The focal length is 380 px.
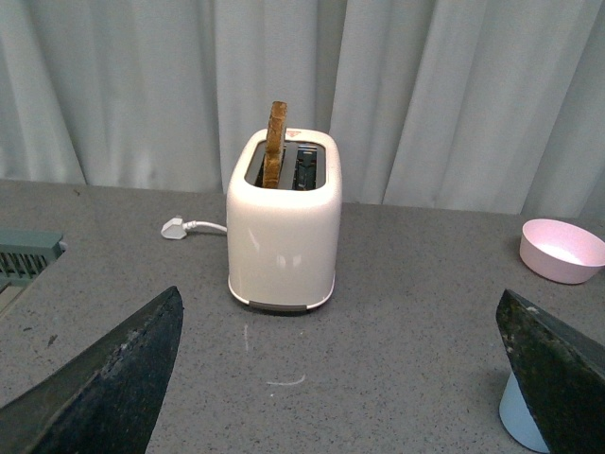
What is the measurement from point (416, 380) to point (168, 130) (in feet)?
1.792

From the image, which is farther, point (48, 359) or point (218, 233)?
point (218, 233)

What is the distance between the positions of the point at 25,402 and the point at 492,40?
667 millimetres

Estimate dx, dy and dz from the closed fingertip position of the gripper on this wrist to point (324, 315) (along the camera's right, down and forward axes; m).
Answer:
(0.018, 0.084, 0.366)

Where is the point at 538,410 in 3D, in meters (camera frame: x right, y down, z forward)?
(0.053, 0.040, 0.084)

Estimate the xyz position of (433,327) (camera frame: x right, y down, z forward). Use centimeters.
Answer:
(16.1, 11.7, 46.2)

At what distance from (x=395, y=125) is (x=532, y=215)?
0.331 m

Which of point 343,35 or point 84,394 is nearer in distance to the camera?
point 84,394

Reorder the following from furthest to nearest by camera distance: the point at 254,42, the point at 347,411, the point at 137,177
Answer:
the point at 137,177
the point at 254,42
the point at 347,411

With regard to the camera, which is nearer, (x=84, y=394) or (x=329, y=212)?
(x=84, y=394)

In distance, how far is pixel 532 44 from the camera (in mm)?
549

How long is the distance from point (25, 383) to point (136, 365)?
397 millimetres

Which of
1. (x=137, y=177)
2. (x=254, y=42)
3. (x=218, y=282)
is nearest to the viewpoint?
(x=218, y=282)

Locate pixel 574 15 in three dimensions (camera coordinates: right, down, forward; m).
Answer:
(0.380, -0.303, 0.524)

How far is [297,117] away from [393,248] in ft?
0.865

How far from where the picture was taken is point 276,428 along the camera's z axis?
0.347 metres

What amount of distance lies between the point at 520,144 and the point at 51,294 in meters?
0.739

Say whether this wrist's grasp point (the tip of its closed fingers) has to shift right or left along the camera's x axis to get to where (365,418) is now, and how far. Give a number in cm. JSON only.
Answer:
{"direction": "right", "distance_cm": 5.0}

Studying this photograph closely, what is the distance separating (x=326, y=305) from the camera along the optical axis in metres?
0.480

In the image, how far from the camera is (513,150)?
2.088ft

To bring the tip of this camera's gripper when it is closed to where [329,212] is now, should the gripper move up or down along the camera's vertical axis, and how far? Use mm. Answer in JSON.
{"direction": "up", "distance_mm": 39}

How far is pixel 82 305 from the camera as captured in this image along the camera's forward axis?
0.458 m

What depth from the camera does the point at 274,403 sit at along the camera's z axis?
0.367 m

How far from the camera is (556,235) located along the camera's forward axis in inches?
24.24

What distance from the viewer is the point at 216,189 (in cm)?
71.6

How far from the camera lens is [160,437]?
1.096 feet

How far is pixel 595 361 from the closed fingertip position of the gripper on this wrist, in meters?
0.055
